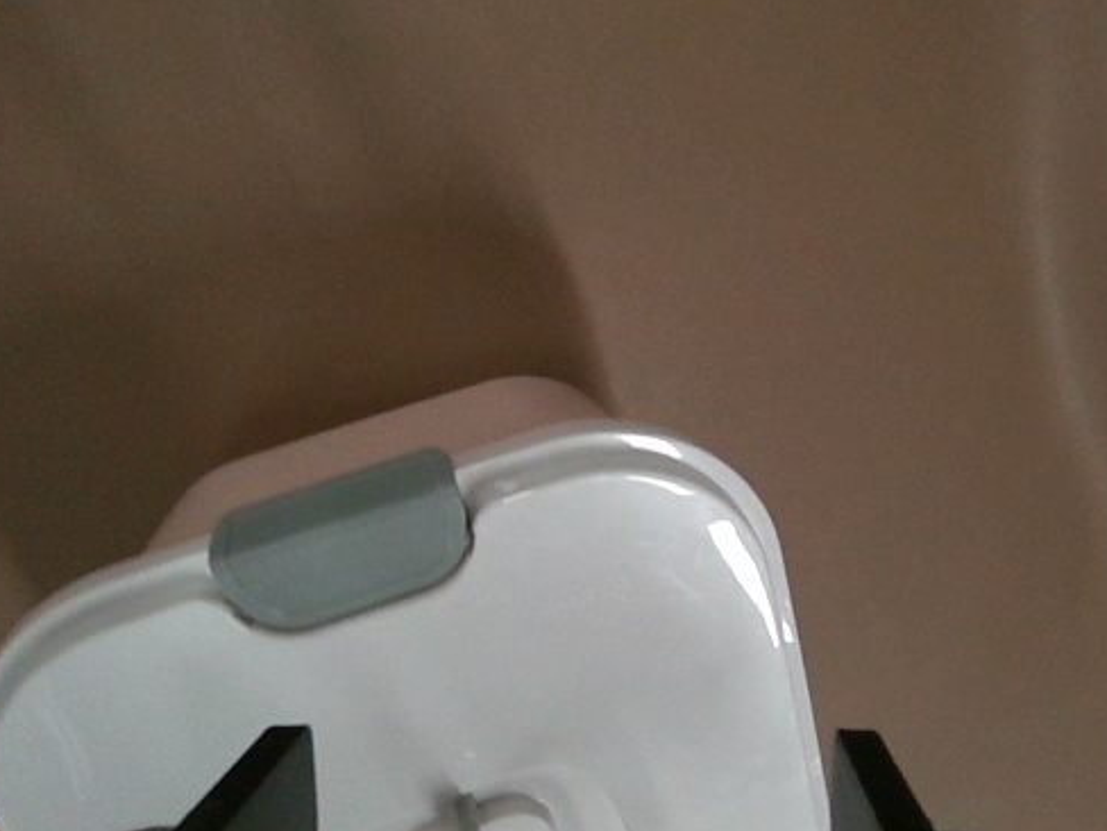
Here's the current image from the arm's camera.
Input: If the grey clip and the white lid traded places, would the white lid then be on the left or right of the grey clip in the photo?
Output: left
Input: If the white lid were exchanged with the grey clip, would the white lid have to travel leftward in the camera's view?
Output: yes
